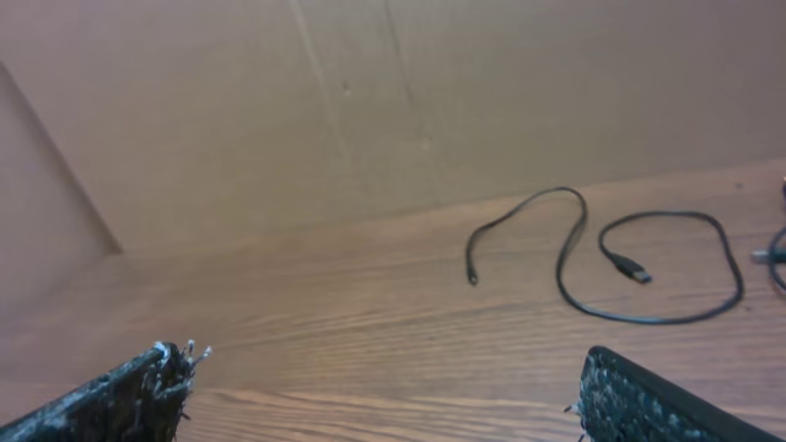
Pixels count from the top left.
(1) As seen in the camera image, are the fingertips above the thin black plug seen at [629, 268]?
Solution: no
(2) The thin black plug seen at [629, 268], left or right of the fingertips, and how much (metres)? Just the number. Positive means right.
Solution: 0.241
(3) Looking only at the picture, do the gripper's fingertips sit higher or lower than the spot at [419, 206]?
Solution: lower
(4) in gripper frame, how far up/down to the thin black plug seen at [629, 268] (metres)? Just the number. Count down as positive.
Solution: 0.141
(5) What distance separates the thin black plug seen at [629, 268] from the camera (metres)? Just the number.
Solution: 0.402
